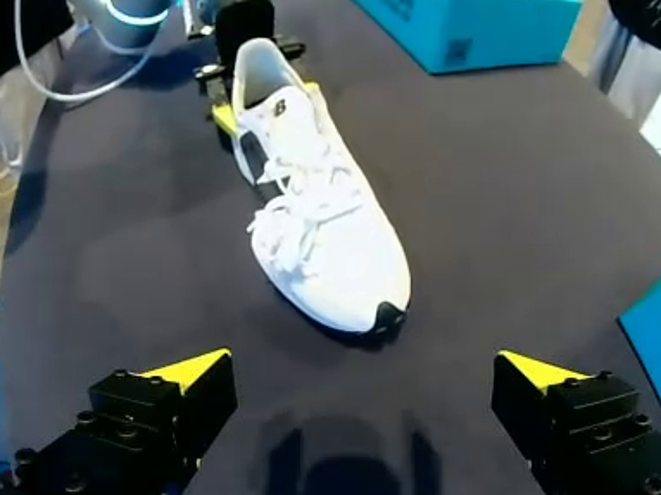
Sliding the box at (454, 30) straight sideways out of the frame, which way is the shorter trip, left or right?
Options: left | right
right
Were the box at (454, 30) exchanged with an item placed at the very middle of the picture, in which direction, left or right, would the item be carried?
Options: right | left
right
